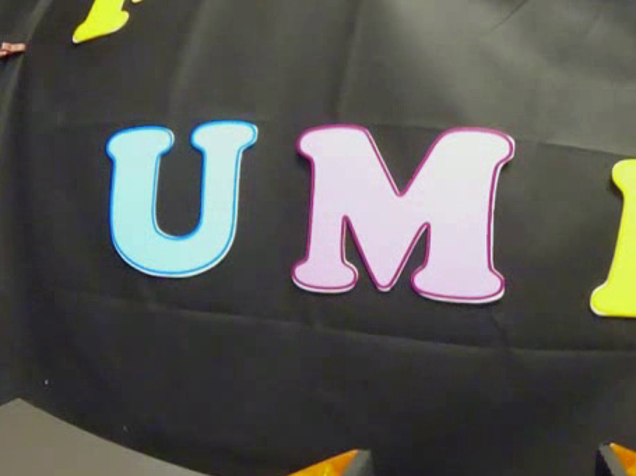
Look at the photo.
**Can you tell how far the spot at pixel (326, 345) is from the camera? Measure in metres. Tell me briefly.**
The depth of the spot at pixel (326, 345) is 0.786m.

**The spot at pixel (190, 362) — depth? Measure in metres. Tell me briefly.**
The spot at pixel (190, 362) lies at roughly 0.856m from the camera.

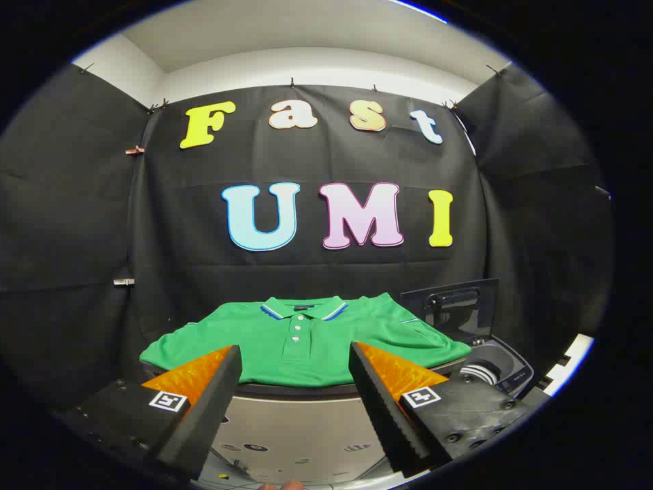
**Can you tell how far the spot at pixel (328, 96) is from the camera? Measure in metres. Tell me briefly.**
The depth of the spot at pixel (328, 96) is 0.939m.

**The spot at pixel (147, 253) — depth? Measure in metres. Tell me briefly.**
The spot at pixel (147, 253) lies at roughly 0.738m from the camera.

